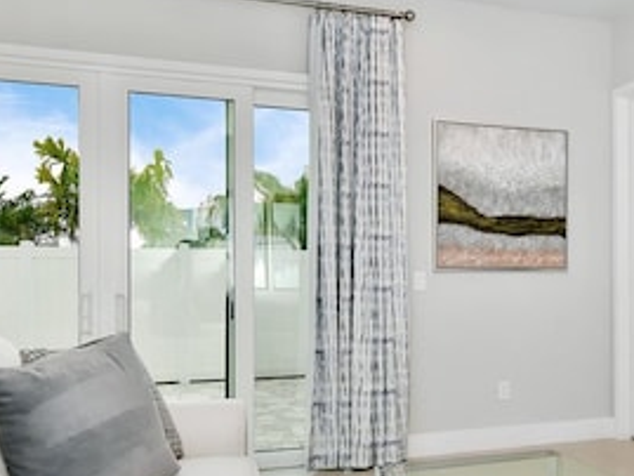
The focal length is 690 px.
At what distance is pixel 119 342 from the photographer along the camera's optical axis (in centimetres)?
246

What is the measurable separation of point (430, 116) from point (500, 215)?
2.48 ft

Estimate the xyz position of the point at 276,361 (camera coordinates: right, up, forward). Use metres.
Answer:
(-0.21, -0.75, 4.20)

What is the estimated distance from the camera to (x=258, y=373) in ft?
13.7

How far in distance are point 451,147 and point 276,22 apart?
1231mm

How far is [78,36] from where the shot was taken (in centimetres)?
396

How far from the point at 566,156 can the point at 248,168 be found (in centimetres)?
203

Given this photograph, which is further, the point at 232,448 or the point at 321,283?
the point at 321,283

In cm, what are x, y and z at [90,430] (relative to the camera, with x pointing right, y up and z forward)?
(-60, -53, 199)

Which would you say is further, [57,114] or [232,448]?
[57,114]

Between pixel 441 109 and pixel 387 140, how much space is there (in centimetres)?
47

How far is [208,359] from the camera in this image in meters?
4.03

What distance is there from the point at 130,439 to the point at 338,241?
2088mm

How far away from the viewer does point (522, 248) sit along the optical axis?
4288 mm

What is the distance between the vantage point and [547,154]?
4352 mm

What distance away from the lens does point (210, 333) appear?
13.3ft

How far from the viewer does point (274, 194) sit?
4.18 meters

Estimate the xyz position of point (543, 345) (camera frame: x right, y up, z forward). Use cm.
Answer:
(147, -69, 426)

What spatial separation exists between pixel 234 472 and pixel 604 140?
3.38m

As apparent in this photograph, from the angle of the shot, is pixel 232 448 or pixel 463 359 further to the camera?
pixel 463 359

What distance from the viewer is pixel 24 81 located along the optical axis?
3.94 metres
